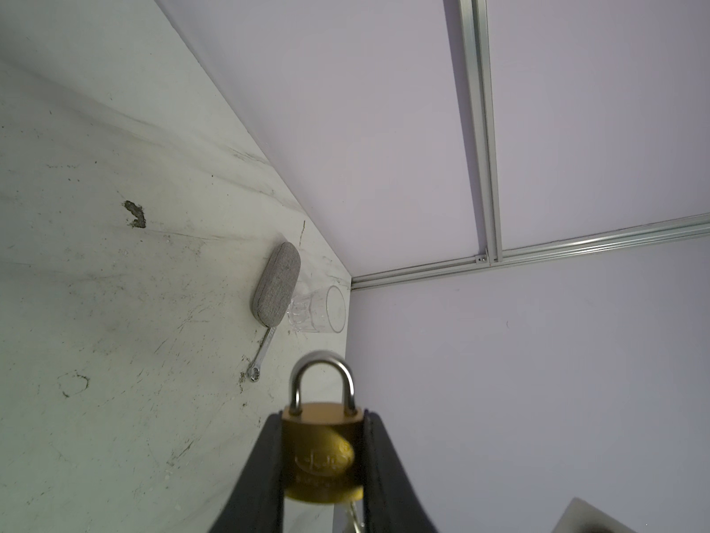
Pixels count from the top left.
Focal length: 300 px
sensor-to-spot at 296,94 distance - 0.506 m
distance between the spot at 46,392 and the spot at 193,97 - 0.388 m
the spot at 535,203 depth - 0.668 m
